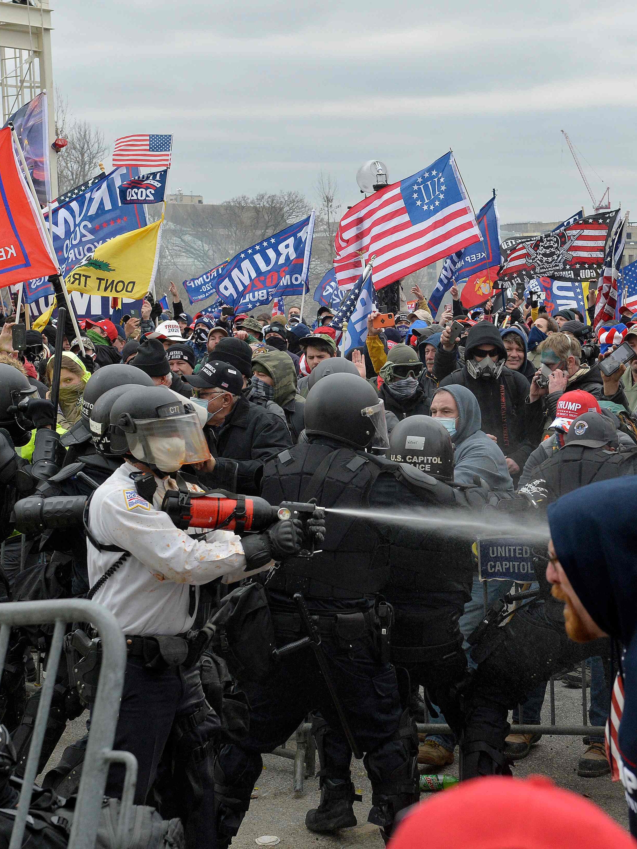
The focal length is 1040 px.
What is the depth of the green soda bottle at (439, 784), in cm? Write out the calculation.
Endpoints: (419, 783), (458, 783)
Actual size ≈ 23.1 cm
Apparent size = 458 − 419 = 39 px
Depth = focal length × actual size ÷ apparent size = 1040 × 23.1 ÷ 39 = 616.0 cm
